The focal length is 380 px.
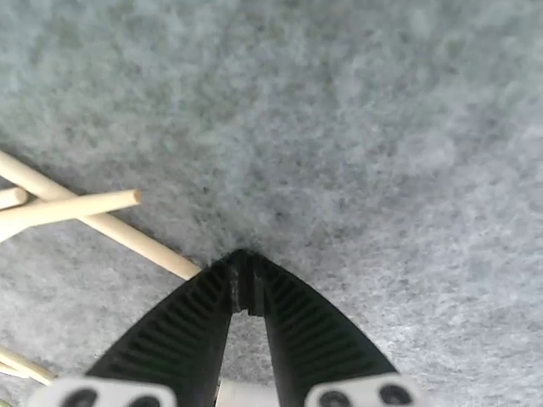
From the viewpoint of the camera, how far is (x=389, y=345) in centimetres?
13.5

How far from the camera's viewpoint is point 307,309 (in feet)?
0.320

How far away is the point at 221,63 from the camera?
3.18 inches

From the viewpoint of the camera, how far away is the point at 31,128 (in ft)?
0.315

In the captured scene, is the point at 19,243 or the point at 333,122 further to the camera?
the point at 19,243

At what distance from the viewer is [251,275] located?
11.0cm

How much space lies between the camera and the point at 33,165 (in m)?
0.103

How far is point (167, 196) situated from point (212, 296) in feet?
0.098

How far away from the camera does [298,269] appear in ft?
0.382

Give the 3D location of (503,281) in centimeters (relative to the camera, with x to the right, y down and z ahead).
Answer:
(6.4, 2.2, 11.0)

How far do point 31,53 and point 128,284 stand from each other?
0.247ft

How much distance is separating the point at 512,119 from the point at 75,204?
0.106m

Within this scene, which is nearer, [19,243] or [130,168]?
[130,168]

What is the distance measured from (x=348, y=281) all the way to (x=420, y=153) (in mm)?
47

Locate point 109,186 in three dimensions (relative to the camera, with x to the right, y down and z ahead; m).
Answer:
(-0.046, -0.005, 0.105)

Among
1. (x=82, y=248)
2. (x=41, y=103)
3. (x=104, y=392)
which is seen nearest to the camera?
(x=104, y=392)

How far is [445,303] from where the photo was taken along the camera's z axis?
0.118 meters

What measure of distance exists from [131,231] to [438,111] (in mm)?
88

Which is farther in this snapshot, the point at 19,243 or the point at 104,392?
the point at 19,243

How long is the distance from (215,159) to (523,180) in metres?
0.073

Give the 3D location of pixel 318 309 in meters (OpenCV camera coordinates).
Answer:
(0.010, 0.027, 0.097)

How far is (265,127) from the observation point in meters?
0.089

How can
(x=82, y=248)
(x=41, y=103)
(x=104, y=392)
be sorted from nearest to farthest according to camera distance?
1. (x=104, y=392)
2. (x=41, y=103)
3. (x=82, y=248)
